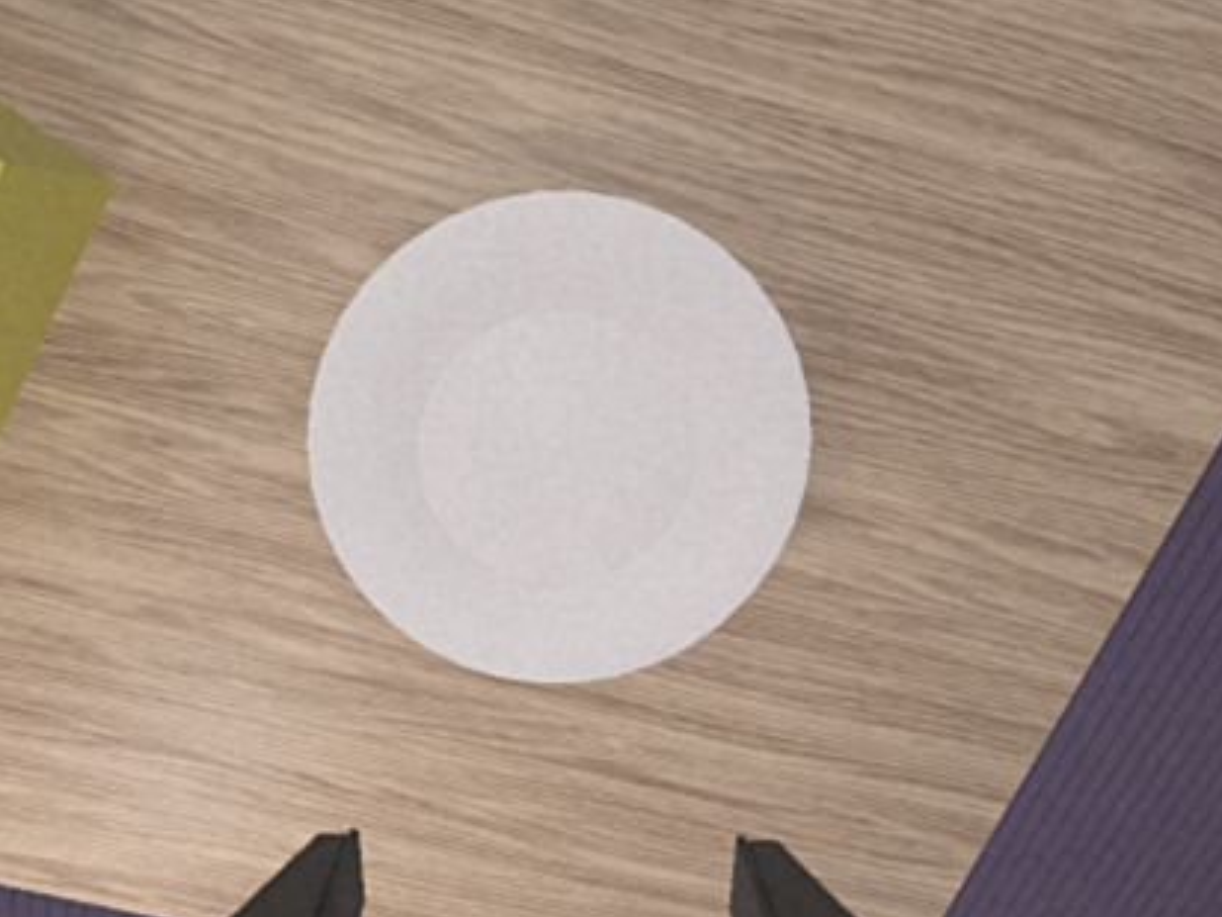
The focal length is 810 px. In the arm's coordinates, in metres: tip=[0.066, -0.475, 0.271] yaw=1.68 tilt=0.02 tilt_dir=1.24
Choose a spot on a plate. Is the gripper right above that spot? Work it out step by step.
Plate: pixel (559, 437)
Going straight down, the gripper lands at: (538, 451)
Gap right in the image ≈ 0.011 m
Gap up in the image ≈ 0.007 m
Image right, in the arm's axes = (cos(yaw), sin(yaw)) = (cos(1.68), sin(1.68)) = (-0.109, 0.994)
Image up, in the arm's axes = (-sin(yaw), cos(yaw)) = (-0.994, -0.109)
Move = gap right * image right + gap up * image up = 0.011 * (-0.109, 0.994) + 0.007 * (-0.994, -0.109) = (-0.008, 0.010) m
New position = tip + move = (0.066, -0.475) + (-0.008, 0.010) = (0.058, -0.465) m
Length of the move = sqrt((-0.008)^2 + 0.010^2) = 0.013 m
Lined up (within 0.02 m)? 0.013 < 0.02, so yes
